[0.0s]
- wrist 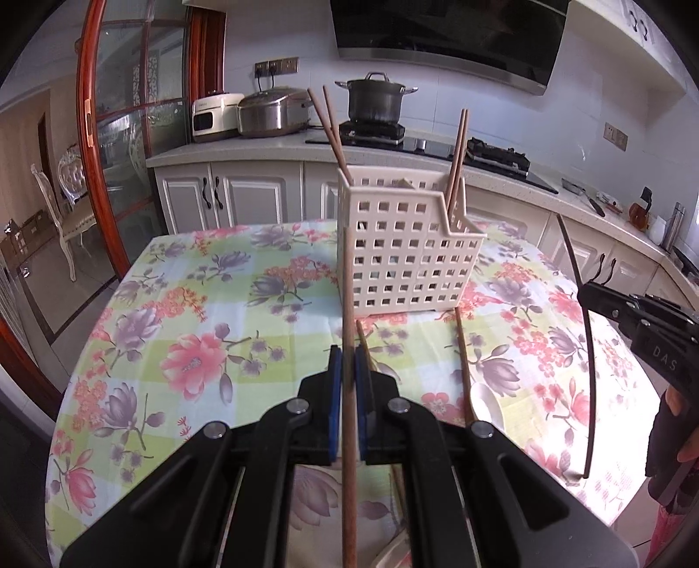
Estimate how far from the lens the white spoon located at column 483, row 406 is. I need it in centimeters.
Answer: The white spoon located at column 483, row 406 sits about 20.9 cm away.
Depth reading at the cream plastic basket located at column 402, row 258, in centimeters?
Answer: 25.5 cm or so.
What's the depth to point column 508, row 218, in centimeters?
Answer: Point column 508, row 218 sits about 65.1 cm away.
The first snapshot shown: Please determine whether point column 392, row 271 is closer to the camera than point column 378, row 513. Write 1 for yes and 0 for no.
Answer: 0
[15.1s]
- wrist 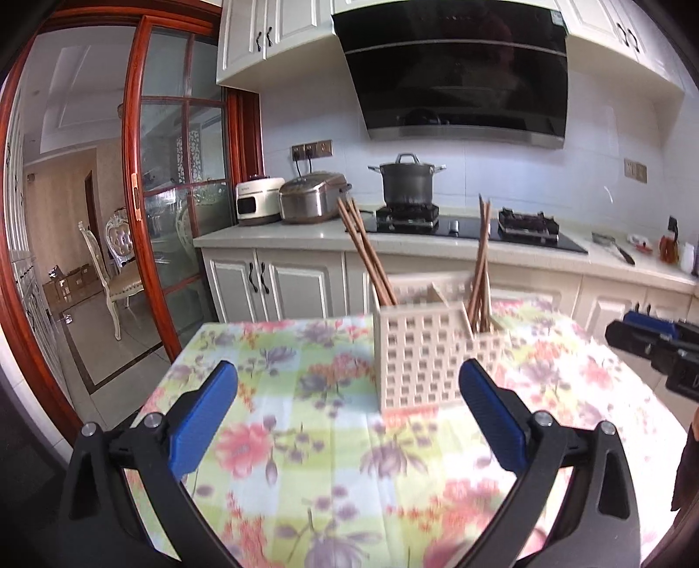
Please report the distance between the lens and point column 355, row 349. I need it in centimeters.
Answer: 43.8 cm.
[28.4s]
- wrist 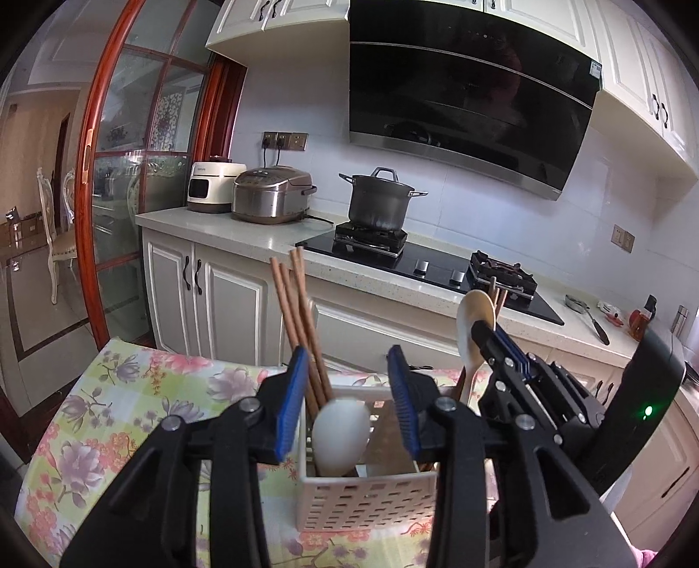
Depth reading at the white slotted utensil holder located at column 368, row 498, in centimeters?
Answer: Its depth is about 14.3 cm.
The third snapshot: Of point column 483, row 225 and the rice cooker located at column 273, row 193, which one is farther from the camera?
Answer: That would be point column 483, row 225.
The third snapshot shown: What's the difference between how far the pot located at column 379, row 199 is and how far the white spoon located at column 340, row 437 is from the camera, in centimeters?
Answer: It's 65.8 cm deeper.
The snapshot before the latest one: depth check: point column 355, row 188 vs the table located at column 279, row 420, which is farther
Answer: Farther: point column 355, row 188
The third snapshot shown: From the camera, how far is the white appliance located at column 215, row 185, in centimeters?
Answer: It's roughly 95.8 cm from the lens.
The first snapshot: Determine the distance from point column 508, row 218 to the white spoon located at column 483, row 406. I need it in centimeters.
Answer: I'd say 63.2 cm.
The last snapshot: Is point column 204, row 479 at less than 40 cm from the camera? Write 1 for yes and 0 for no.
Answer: 1
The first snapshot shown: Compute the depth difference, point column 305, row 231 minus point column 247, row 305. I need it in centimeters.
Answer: Point column 305, row 231 is farther by 15.4 cm.
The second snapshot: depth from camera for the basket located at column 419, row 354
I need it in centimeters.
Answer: It's roughly 26.3 cm from the lens.
